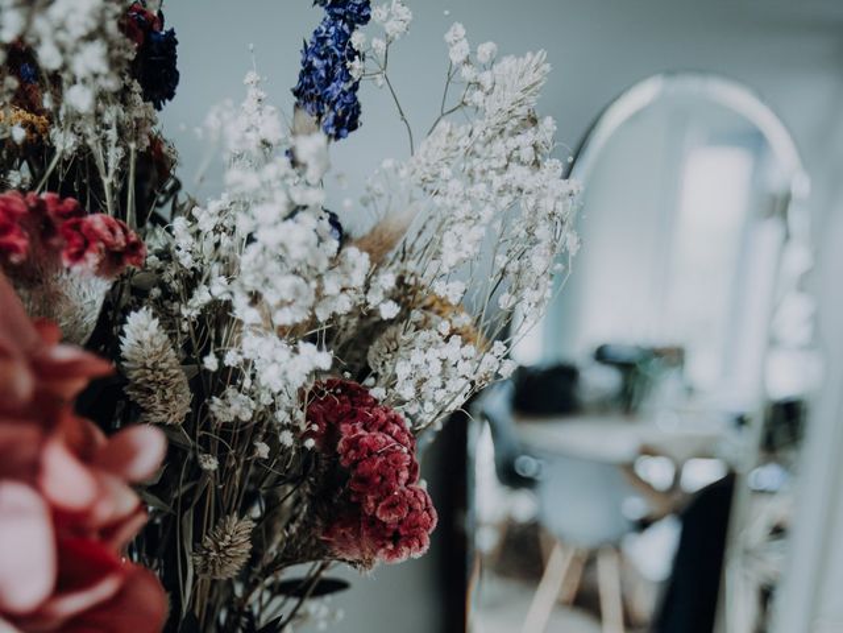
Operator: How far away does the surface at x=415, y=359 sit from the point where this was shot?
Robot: about 42.7 cm
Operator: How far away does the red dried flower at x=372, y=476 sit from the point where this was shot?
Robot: about 40.7 cm
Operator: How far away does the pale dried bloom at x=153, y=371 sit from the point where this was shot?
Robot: about 38.5 cm
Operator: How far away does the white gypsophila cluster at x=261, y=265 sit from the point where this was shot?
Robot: about 37.9 cm
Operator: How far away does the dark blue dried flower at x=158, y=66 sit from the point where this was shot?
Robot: about 42.1 cm
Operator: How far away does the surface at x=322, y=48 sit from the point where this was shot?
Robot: about 41.8 cm
